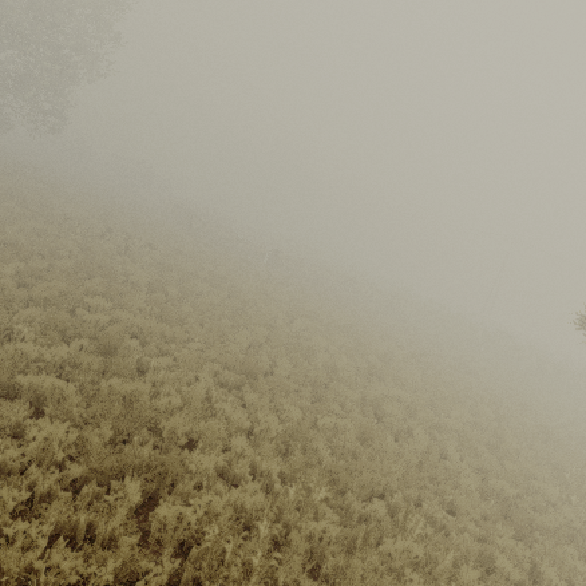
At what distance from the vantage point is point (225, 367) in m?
11.9

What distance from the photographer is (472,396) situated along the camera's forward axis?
18.0 m

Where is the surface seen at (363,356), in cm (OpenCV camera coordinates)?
(294, 255, 1736)

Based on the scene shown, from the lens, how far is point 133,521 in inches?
236

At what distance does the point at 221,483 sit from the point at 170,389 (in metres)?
2.91

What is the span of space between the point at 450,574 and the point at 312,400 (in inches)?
250

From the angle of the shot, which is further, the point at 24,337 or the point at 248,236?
the point at 248,236

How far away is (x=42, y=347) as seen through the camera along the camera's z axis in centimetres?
958

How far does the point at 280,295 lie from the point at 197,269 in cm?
441

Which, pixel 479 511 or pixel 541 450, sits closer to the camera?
pixel 479 511

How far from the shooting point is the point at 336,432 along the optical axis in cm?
1096

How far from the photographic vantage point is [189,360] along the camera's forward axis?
10926 millimetres

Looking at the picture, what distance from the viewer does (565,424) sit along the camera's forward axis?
1933cm

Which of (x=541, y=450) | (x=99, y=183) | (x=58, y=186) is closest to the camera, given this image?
(x=541, y=450)

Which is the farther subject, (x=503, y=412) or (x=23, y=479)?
(x=503, y=412)

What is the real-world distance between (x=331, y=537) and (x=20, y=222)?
16.5 meters

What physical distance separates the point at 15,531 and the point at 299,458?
4.27 m

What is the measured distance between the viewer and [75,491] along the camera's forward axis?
6.64 m

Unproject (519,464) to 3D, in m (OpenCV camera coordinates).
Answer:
(6.56, 4.94, 11.89)

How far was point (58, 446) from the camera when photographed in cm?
691

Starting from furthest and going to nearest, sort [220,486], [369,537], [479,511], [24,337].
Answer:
[24,337]
[479,511]
[220,486]
[369,537]
